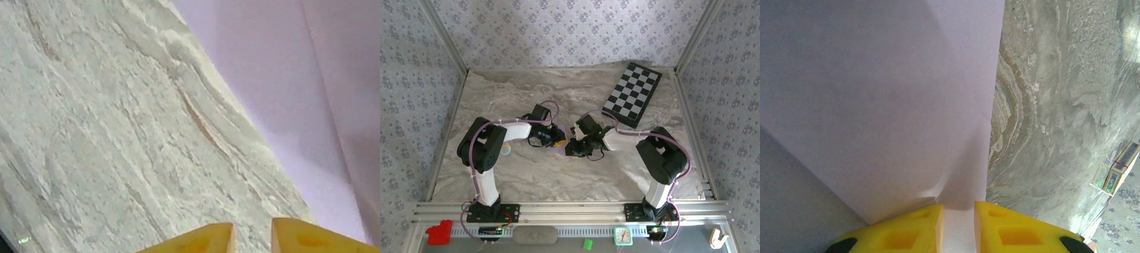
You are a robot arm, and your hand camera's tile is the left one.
Operator: I need to center on the paper plane at (365, 79). Shift left or right? Tell me briefly.
Robot: I'd say right.
Operator: Going by the picture from the wrist, should the gripper shift up or shift down to point at the paper plane at (365, 79)? Tell me briefly.
Robot: It's up.
Operator: Distance from the jaw tips to the paper plane at (365, 79) along the approach axis? Tell me briefly.
Robot: About 1.8 centimeters along the axis.
